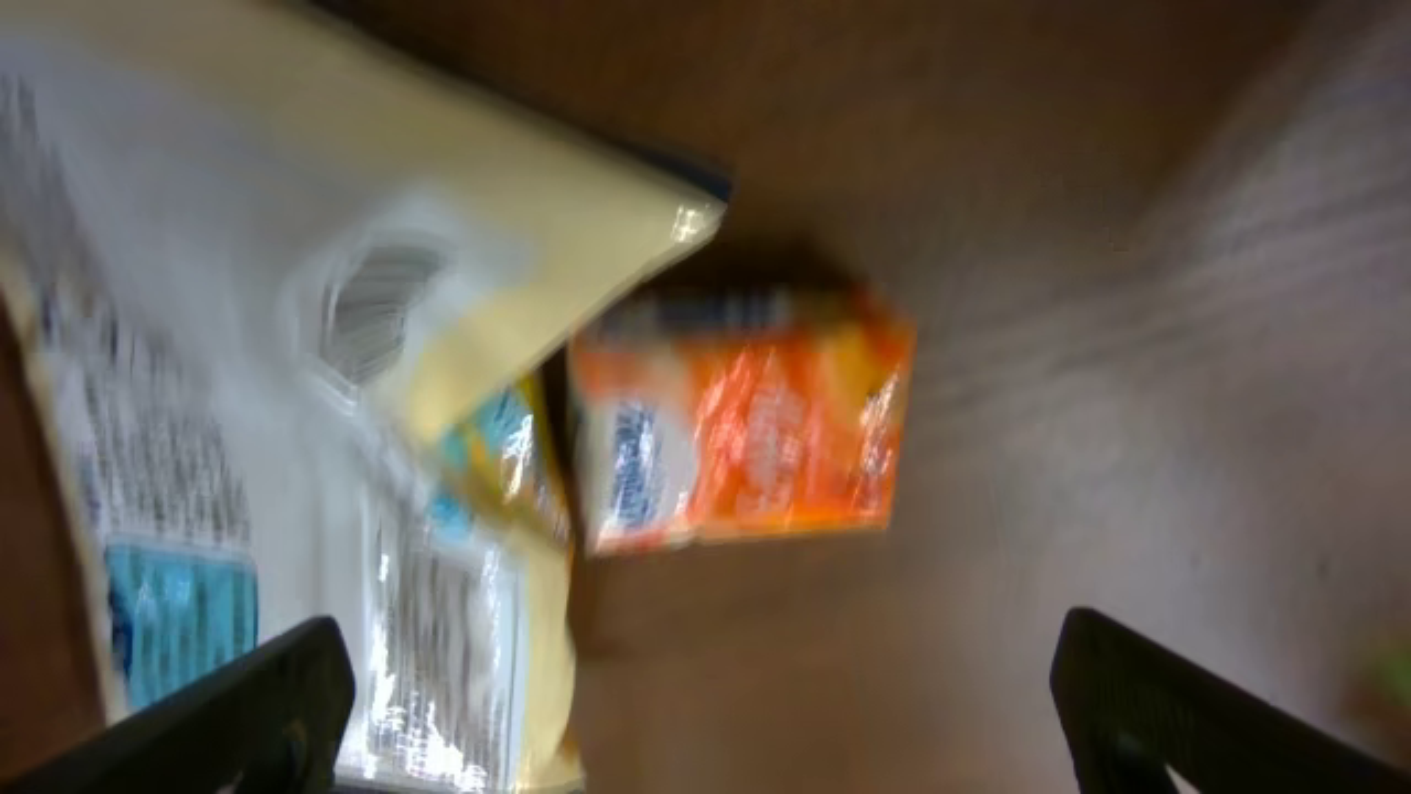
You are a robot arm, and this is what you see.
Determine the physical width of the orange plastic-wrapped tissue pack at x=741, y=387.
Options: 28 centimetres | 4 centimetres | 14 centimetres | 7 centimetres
7 centimetres

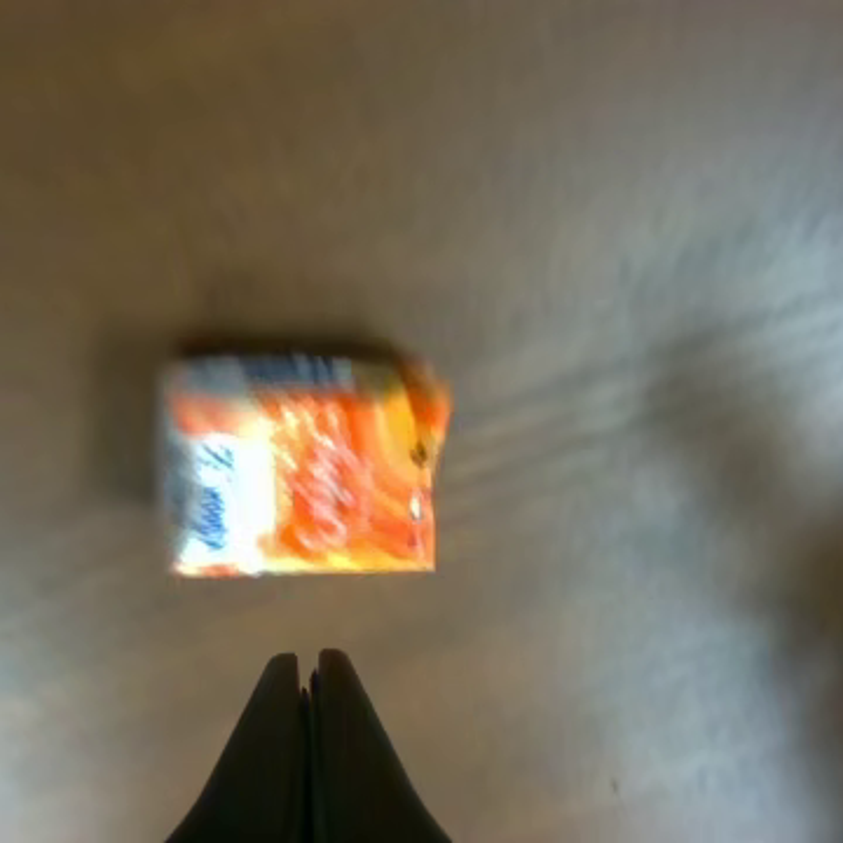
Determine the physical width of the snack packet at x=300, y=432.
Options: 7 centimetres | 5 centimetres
7 centimetres

